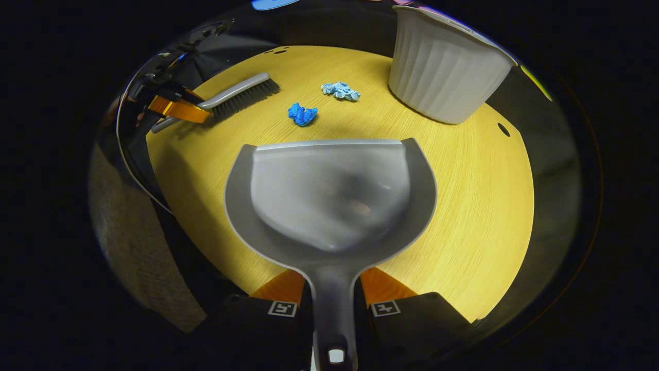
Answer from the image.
The distance of the surface at (329, 213) from the surface at (308, 167) is about 6.1 centimetres.
Measured from the camera, the surface at (329, 213) is 16.9 centimetres away.
The distance between the lens and the surface at (219, 107) is 22.1 centimetres.
The depth of the surface at (323, 155) minus the depth of the surface at (369, 284) comes out to 8.3 centimetres.
From the lens, the surface at (308, 167) is about 17.9 centimetres away.
The z-distance from the camera to the surface at (198, 142) is 25.0 centimetres.
